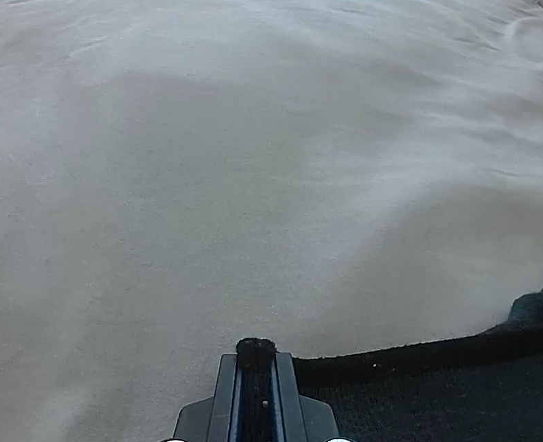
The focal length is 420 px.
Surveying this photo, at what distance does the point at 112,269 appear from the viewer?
0.156m

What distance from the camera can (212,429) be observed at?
81 mm

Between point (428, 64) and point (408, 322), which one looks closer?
point (408, 322)

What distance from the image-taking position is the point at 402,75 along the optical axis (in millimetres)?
313

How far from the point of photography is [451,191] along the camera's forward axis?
0.225 m

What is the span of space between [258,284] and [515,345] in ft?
0.361

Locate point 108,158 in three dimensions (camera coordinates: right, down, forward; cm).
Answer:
(-7.8, -3.1, 19.4)

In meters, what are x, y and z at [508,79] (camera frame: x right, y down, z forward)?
(0.247, -0.153, 0.380)

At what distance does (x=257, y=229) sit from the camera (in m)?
0.181

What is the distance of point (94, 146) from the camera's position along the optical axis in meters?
0.198

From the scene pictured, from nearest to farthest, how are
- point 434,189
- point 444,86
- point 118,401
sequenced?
point 118,401 < point 434,189 < point 444,86

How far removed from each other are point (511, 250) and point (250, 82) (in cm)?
18.2

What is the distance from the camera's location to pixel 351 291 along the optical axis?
17.0 cm

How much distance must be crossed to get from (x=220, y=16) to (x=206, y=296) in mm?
262

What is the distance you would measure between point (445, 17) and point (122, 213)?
49.4 cm

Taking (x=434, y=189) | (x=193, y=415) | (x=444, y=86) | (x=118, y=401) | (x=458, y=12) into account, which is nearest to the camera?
(x=193, y=415)

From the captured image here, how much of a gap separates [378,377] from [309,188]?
0.098m

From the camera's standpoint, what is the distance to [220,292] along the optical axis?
158 mm

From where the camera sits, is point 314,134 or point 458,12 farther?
point 458,12

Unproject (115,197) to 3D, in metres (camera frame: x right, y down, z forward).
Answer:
(-0.068, -0.011, 0.178)

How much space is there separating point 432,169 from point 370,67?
0.115 metres

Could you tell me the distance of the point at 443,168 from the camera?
0.782ft

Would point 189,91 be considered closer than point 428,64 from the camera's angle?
Yes
